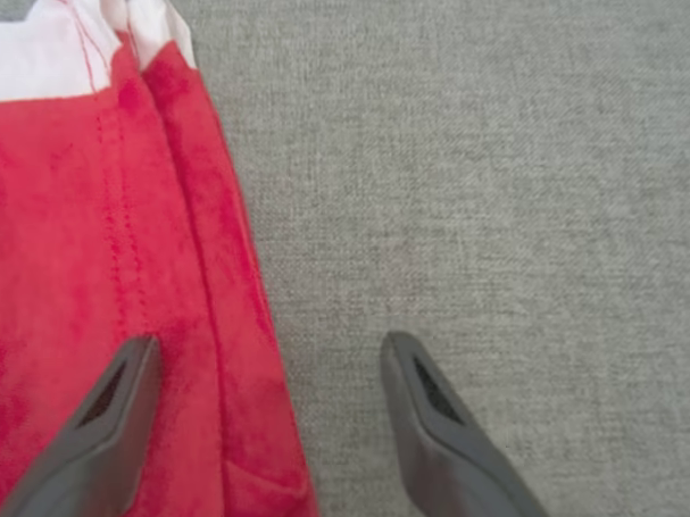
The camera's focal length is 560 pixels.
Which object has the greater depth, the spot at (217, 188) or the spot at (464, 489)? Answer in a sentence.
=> My answer is the spot at (217, 188).
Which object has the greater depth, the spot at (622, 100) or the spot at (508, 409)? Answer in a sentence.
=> My answer is the spot at (622, 100).
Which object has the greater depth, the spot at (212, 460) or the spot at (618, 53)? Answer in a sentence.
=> My answer is the spot at (618, 53).
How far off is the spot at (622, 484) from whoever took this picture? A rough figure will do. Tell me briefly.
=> Looks like 10 centimetres.
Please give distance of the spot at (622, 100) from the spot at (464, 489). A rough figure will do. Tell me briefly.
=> 11 centimetres
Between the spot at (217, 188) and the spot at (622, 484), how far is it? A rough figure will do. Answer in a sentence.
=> I get 10 centimetres.
